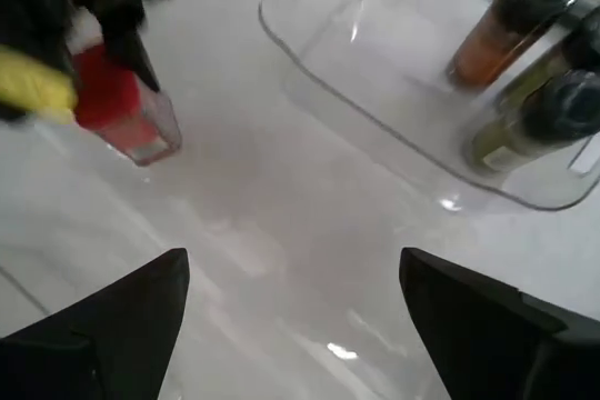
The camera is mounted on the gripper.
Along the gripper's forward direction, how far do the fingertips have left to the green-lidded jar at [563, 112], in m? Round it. 0.14m
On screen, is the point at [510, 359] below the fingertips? yes
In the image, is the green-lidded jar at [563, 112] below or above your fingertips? above
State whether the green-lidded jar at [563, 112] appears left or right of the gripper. right
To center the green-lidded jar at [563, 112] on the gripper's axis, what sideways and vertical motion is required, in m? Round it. right: 0.18m, up: 0.03m
